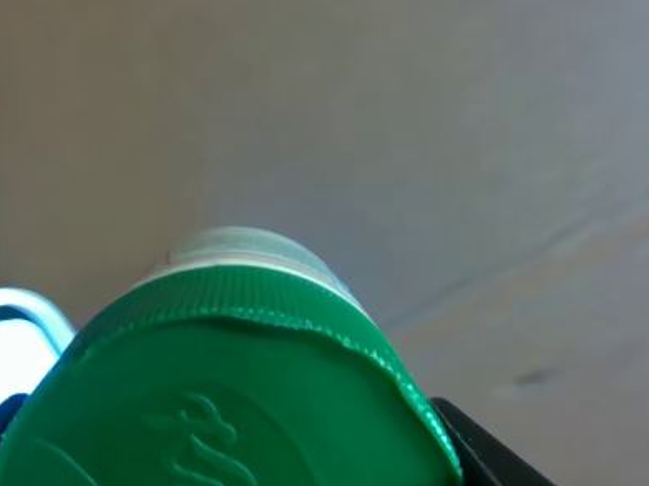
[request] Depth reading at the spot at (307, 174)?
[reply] 24.2 centimetres
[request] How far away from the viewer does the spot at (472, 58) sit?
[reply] 22.2 centimetres
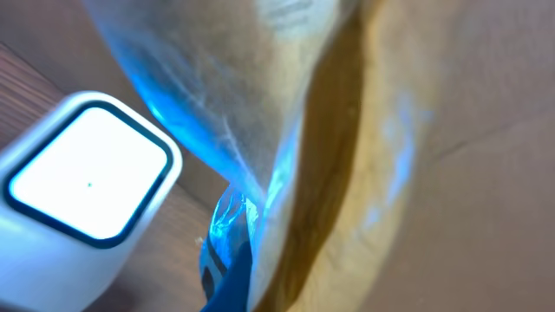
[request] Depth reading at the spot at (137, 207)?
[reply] 18.5 centimetres
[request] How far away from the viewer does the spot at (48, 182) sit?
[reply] 15.8 centimetres
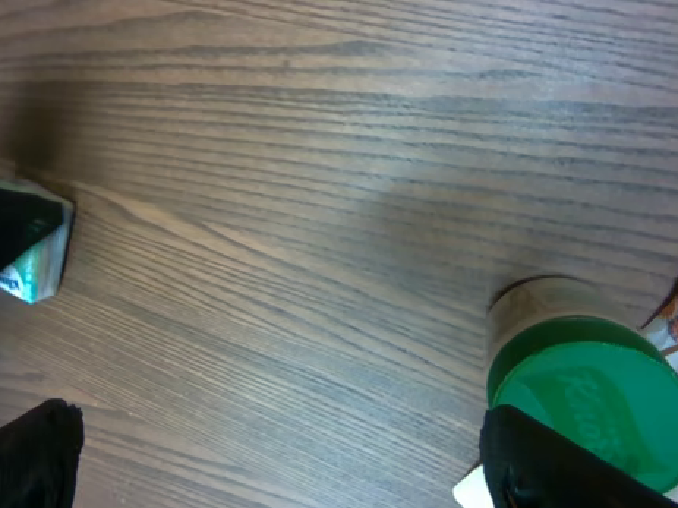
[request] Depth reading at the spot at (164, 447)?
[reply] 33.7 centimetres
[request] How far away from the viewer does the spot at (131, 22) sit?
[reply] 27.3 centimetres
